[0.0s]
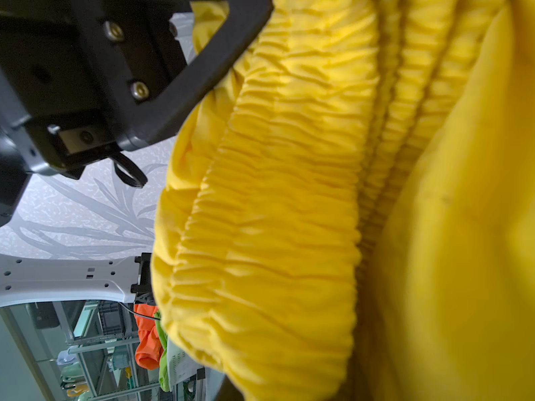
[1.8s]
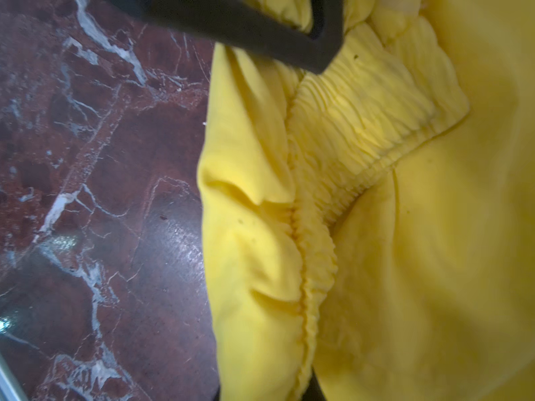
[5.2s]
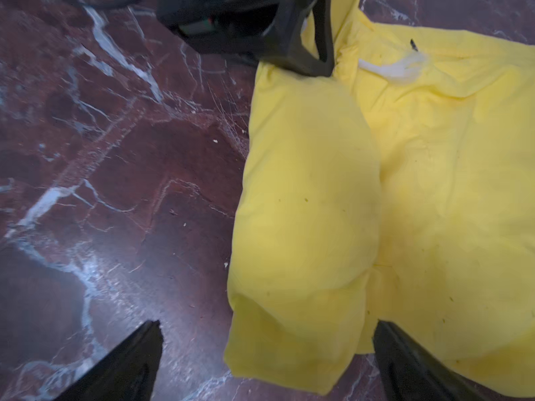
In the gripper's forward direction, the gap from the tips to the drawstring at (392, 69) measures 0.17 metres.
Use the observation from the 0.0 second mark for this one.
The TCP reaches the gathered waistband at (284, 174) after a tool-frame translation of 0.00 metres to the right, 0.07 metres up and 0.00 metres back.
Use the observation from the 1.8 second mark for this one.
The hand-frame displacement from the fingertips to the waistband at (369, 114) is 0.04 metres to the right, 0.08 metres up and 0.04 metres forward.
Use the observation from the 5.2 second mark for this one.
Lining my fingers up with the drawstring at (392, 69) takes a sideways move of 0.11 metres to the right.
